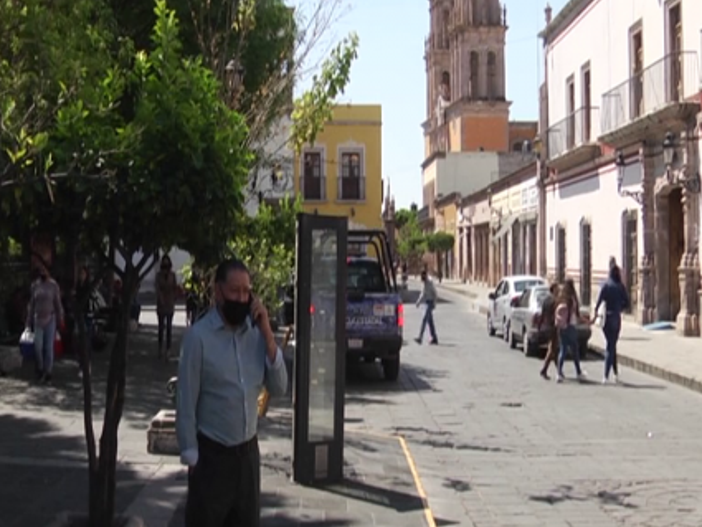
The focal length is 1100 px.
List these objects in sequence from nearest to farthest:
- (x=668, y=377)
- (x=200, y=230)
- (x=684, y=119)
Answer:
1. (x=200, y=230)
2. (x=668, y=377)
3. (x=684, y=119)

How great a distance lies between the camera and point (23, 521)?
6.99 m

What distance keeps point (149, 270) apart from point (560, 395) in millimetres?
11041

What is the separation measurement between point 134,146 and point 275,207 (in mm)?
8775

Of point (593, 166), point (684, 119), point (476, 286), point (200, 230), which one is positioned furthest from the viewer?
point (476, 286)

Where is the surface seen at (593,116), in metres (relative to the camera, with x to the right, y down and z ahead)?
(7.49, -4.57, 34.70)

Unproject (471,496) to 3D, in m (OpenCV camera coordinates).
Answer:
(0.95, 1.85, 8.95)

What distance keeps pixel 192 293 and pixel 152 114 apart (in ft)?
35.0

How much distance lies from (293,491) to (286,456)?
145cm

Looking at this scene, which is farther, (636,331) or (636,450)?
(636,331)

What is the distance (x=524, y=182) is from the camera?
47.4 meters

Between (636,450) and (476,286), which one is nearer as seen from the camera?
(636,450)

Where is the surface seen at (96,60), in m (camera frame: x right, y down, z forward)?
(-2.52, -2.01, 10.64)

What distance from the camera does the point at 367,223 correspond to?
5377cm

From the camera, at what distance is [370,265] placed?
59.5 ft

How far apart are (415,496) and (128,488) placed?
7.31 ft

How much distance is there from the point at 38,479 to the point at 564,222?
3165 cm

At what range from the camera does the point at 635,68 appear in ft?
100

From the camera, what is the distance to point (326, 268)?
9050mm

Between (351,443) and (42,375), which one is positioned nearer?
(351,443)

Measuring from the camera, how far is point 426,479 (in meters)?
9.59

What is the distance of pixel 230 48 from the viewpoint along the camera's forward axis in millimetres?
15588

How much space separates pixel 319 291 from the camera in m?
8.99
